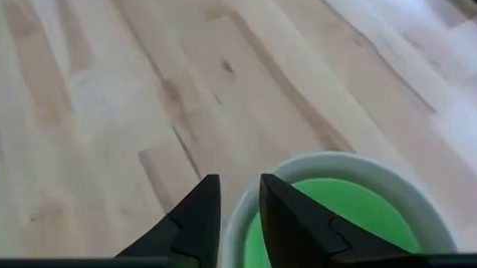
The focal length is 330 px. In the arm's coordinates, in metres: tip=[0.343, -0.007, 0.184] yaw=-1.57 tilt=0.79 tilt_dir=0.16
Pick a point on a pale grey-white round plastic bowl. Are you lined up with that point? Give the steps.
Pale grey-white round plastic bowl: at (339, 165)
Where the gripper would land if it went straight down: (262, 249)
Gap right in the image ≈ 0.061 m
Gap up in the image ≈ 0.052 m
Image right, in the arm's axes = (cos(yaw), sin(yaw)) = (cos(-1.57), sin(-1.57)) = (0.001, -1.000)
Image up, in the arm's axes = (-sin(yaw), cos(yaw)) = (1.000, 0.001)
Move = gap right × image right + gap up × image up = 0.061 × (0.001, -1.000) + 0.052 × (1.000, 0.001) = (0.052, -0.061) m
Goal = tip + move = (0.343, -0.007) + (0.052, -0.061) = (0.395, -0.068) m
Distance to move = √(0.052² + (-0.061)²) = 0.080 m
Lined up (within 0.02 m)? 0.080 ≥ 0.02, so no
